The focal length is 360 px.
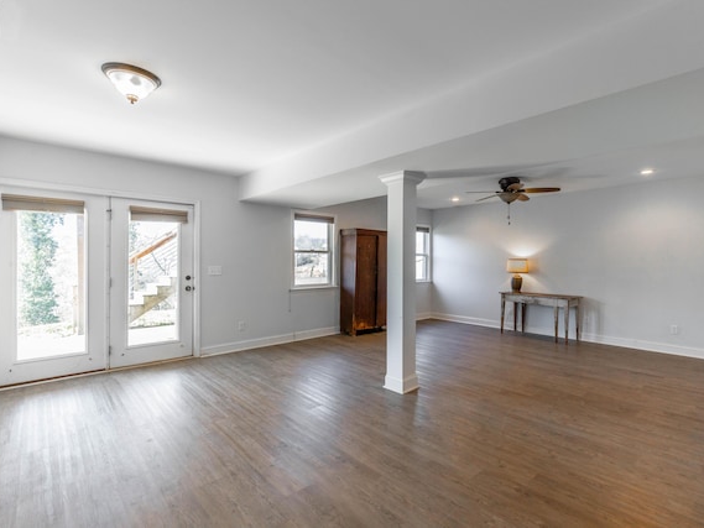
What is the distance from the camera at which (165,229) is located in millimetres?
4955

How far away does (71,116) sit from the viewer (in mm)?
3293

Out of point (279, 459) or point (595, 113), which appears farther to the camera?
point (279, 459)

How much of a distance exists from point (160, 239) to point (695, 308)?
745 centimetres

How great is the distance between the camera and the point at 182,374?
440cm

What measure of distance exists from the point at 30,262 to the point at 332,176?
3.39m

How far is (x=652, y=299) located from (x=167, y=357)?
704 centimetres

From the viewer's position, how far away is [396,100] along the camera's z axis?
9.19ft

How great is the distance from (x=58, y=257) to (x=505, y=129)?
4.77m

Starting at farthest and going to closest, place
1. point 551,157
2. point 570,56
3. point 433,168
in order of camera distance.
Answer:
point 433,168
point 551,157
point 570,56

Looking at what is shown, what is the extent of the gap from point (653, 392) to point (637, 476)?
1.88 meters

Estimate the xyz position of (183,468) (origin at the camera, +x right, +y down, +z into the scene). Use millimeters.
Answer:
(-1107, 1350, 2413)

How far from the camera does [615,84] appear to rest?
180 centimetres

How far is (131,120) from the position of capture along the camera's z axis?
3.35 m

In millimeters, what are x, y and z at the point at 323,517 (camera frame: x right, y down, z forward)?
(-148, 1354, 1908)

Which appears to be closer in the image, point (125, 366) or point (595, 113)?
point (595, 113)

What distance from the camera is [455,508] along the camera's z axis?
6.34 feet

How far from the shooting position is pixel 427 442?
266 cm

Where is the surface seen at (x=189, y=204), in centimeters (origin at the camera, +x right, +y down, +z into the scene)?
(-225, -83, 510)

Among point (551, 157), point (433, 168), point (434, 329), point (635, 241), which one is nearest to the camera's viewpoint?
point (551, 157)

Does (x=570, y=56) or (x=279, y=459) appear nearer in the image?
(x=570, y=56)

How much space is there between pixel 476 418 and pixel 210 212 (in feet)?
14.3

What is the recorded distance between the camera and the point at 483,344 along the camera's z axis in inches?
223
